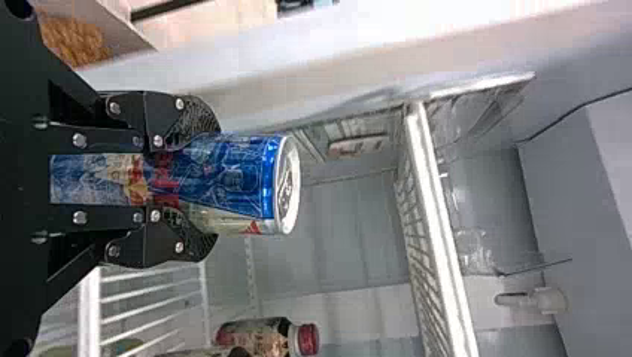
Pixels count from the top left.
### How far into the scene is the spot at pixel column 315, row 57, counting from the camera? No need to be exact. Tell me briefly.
The spot at pixel column 315, row 57 sits about 202 millimeters away.

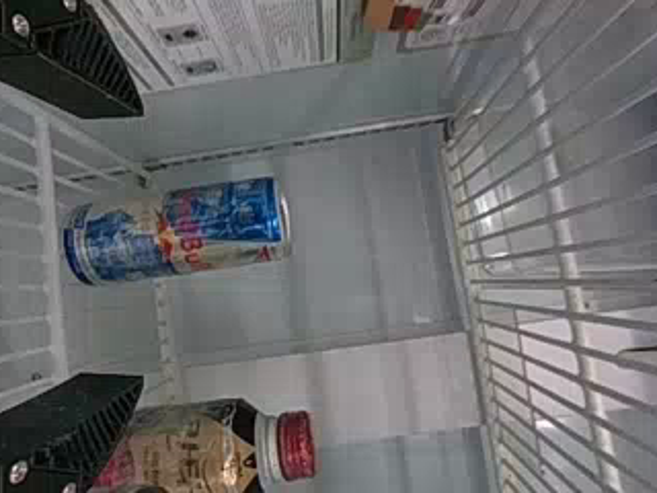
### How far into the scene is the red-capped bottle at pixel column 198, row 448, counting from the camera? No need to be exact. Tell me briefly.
The red-capped bottle at pixel column 198, row 448 sits about 241 millimeters away.

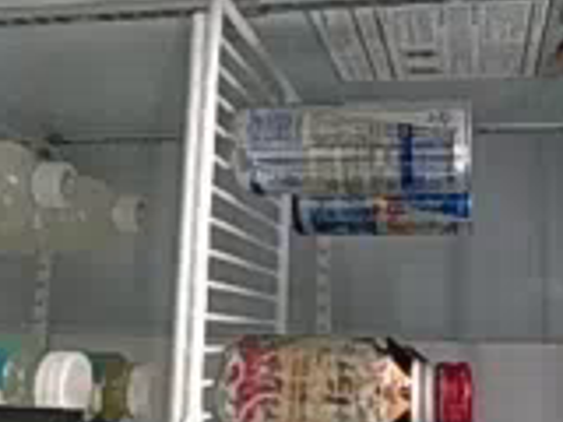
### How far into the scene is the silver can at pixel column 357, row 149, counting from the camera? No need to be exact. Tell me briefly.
The silver can at pixel column 357, row 149 sits about 411 millimeters away.

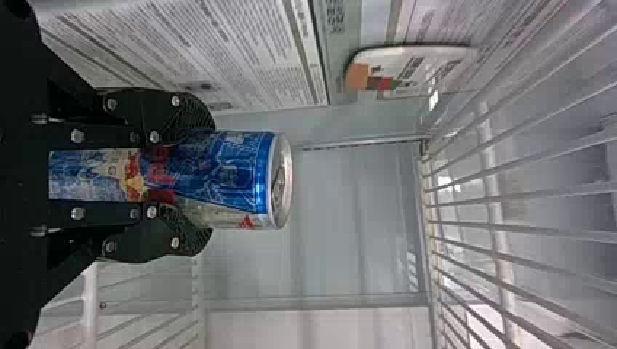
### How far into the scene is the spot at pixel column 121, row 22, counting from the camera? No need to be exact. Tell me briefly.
The spot at pixel column 121, row 22 sits about 131 millimeters away.

